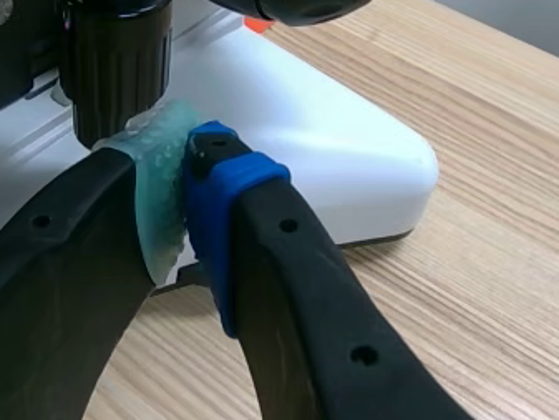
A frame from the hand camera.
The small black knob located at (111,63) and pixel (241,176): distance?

5.7 cm

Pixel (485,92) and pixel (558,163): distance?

5.6 cm

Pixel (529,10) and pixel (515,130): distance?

104.6 cm

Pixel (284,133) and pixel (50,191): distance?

14.0 cm

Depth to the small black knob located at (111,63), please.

14.2 cm

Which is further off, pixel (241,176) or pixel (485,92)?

Pixel (485,92)

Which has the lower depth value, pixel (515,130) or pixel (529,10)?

Pixel (515,130)

